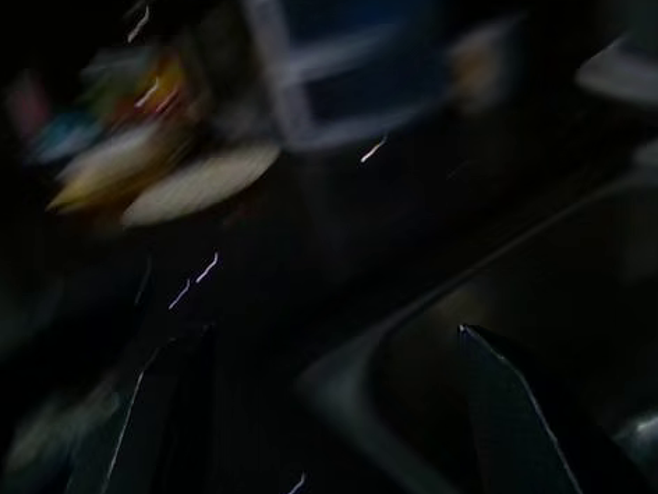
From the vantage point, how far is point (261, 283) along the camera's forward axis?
0.413 metres

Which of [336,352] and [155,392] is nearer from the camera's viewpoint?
[155,392]

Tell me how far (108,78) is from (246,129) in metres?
0.238

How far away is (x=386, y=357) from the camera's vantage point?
1.183 feet

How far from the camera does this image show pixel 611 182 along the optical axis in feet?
1.512

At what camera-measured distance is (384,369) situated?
0.354 meters

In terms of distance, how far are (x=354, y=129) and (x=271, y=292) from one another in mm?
331

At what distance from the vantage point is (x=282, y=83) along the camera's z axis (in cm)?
69.0

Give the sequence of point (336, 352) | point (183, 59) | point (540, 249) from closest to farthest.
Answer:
point (336, 352) < point (540, 249) < point (183, 59)

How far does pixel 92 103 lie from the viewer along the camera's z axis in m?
0.867

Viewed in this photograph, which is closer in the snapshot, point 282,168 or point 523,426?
point 523,426

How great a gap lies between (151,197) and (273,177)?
175 millimetres

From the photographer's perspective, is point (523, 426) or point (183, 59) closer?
point (523, 426)

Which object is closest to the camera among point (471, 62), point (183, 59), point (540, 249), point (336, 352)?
point (336, 352)

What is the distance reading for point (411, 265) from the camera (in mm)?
396

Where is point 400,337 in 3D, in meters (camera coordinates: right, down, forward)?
(0.047, 0.059, 0.373)

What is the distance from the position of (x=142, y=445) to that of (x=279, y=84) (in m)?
0.666

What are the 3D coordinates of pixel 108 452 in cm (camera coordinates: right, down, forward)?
(-2.8, 2.6, 7.0)

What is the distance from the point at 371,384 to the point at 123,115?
2.279 ft

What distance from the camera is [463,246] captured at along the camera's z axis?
1.355ft

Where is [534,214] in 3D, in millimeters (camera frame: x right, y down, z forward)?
(154, -25, 439)

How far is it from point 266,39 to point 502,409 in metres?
0.645

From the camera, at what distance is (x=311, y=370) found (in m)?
0.327
